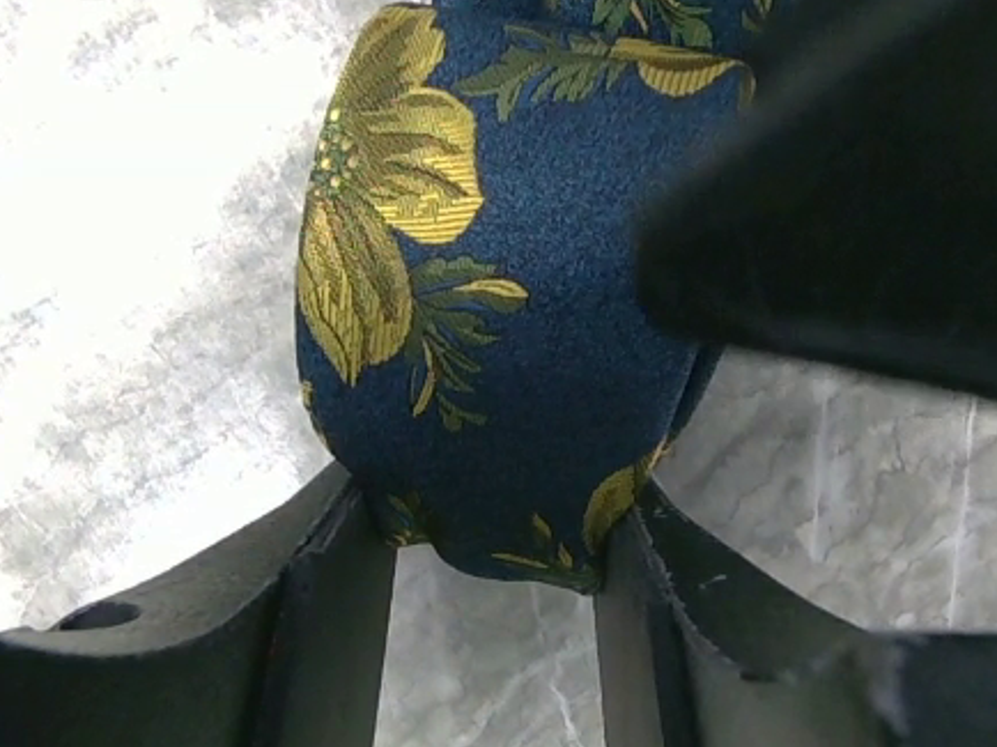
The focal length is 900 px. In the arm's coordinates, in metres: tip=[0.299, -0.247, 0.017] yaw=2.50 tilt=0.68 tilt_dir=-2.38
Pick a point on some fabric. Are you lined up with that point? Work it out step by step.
Fabric: at (495, 387)
Going straight down, the gripper lands at: (498, 455)
Gap right in the image ~ -0.004 m
Gap up in the image ~ 0.022 m
Image right, in the arm's axes = (cos(yaw), sin(yaw)) = (cos(2.50), sin(2.50)) = (-0.801, 0.598)
Image up, in the arm's axes = (-sin(yaw), cos(yaw)) = (-0.598, -0.801)
Move = gap right * image right + gap up * image up = -0.004 * (-0.801, 0.598) + 0.022 * (-0.598, -0.801) = (-0.010, -0.020) m
New position = tip + move = (0.299, -0.247) + (-0.010, -0.020) = (0.289, -0.267) m
Distance to move = sqrt((-0.010)**2 + (-0.020)**2) = 0.022 m
Lined up (within 0.02 m)? 0.022 >= 0.02, so no
